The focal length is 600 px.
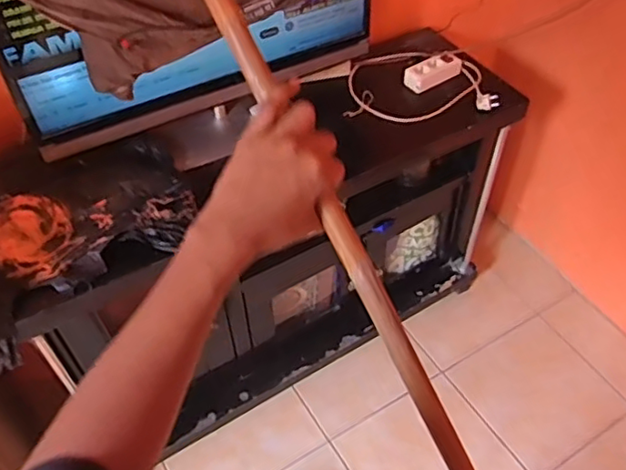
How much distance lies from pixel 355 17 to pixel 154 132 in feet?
1.595

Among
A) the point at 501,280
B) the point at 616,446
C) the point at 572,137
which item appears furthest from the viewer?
the point at 501,280

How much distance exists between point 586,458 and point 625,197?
2.649ft

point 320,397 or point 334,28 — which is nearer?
point 334,28

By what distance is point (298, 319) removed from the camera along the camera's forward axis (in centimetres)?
166.3

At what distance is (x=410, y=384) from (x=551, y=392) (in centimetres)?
131.6

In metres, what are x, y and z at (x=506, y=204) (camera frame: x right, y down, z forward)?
(0.690, -0.109, 2.106)

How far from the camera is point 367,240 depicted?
155.9cm

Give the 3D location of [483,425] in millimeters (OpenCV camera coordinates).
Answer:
(488, 546, 1666)

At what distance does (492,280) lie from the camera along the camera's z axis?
6.636 ft

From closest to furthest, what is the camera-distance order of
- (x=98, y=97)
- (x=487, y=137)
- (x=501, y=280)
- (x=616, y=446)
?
1. (x=98, y=97)
2. (x=487, y=137)
3. (x=616, y=446)
4. (x=501, y=280)

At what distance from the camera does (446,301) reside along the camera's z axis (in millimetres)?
2025

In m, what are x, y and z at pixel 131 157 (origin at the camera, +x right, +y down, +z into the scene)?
(-0.348, -0.149, 1.206)

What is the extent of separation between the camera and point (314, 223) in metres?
0.526

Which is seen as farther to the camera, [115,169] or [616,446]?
[616,446]

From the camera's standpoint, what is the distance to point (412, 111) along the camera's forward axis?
1.405 m

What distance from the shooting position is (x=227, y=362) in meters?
1.557

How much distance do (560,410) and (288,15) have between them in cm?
126.6

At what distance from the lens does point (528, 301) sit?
6.558 ft

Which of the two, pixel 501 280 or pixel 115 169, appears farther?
pixel 501 280

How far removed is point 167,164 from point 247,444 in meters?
0.827

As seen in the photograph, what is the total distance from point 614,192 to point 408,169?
30.43 inches

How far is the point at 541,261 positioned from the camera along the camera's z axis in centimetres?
198.8
